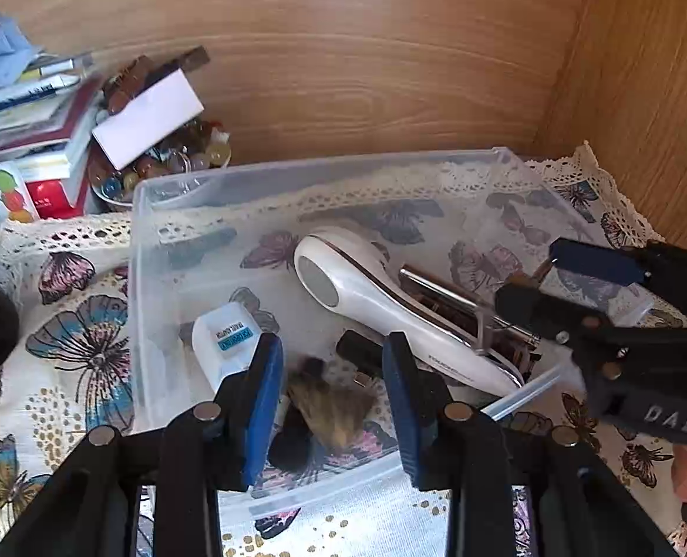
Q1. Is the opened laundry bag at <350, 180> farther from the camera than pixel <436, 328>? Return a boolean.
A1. The camera can't see the opened laundry bag from here.

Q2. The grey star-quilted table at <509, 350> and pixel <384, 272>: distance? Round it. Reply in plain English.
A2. I don't see the grey star-quilted table anywhere in the frame.

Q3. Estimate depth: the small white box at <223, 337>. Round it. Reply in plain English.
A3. The z-distance from the camera to the small white box at <223, 337> is 15 cm.

